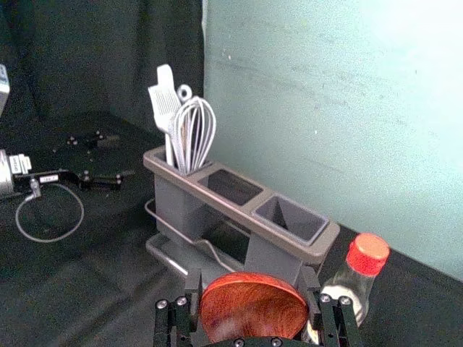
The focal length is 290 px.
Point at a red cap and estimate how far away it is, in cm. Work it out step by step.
Position in the image: (369, 251)
Opposite edges: (358, 272), (376, 236)
Apparent size = √((376 - 358)² + (272 - 236)²) = 40 px
Real size ≈ 3.6 cm
Depth = focal length × real size / apparent size = 290 × 3.6 / 40 = 26.1 cm
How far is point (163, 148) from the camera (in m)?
0.365
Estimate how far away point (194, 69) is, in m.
0.895
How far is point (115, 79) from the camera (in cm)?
83.4
